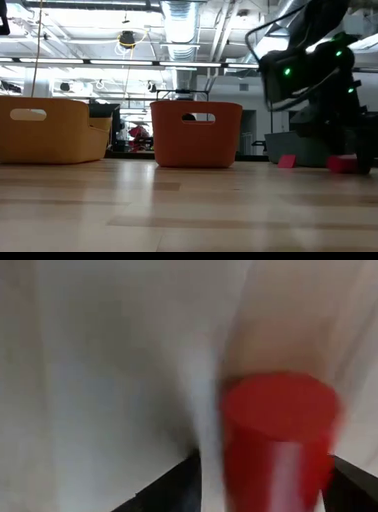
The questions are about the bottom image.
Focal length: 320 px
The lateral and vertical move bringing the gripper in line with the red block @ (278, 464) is 0.1 in right and 0.7 in up.
